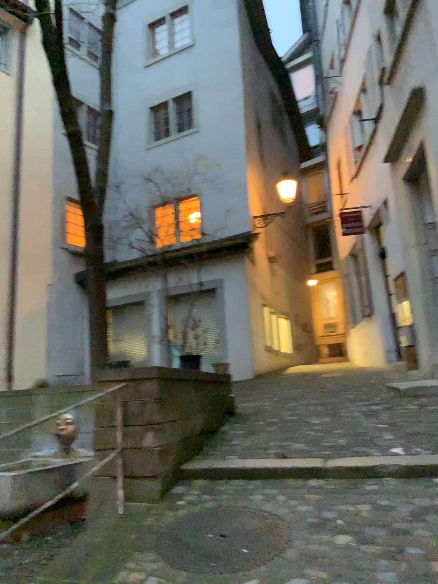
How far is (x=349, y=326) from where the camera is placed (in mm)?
3539

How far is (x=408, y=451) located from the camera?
11.2 ft

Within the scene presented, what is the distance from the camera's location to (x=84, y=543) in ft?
8.75

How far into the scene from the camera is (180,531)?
8.81 ft

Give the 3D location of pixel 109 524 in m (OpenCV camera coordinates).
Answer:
(-0.64, 1.40, 2.85)

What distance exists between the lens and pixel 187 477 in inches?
137

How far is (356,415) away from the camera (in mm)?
4637

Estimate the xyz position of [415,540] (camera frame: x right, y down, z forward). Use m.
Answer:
(0.98, 1.27, 2.41)

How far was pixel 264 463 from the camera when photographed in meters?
3.46

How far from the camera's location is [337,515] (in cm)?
271

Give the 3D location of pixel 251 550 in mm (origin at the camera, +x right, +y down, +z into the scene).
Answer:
(165, 1328, 2436)

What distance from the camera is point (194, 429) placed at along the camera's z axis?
12.6 ft

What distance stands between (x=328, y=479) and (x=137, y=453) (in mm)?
1325

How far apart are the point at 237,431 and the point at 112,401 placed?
151 cm
